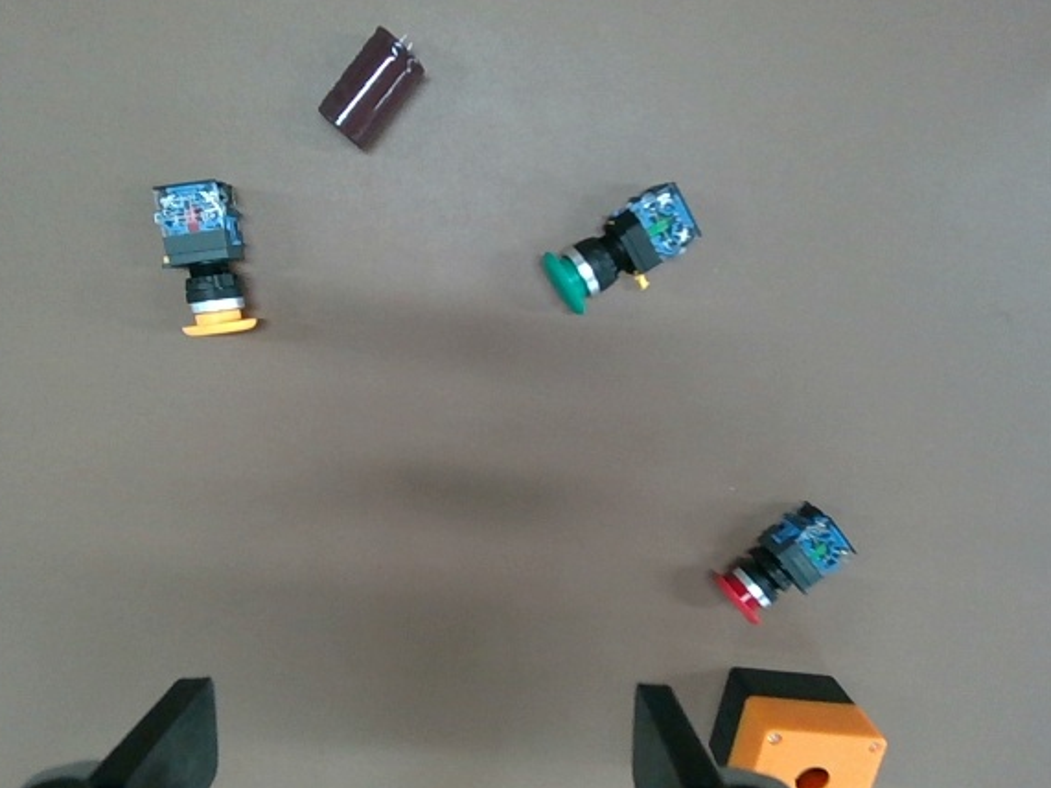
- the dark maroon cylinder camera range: 14 inches
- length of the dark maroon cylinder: 2 inches
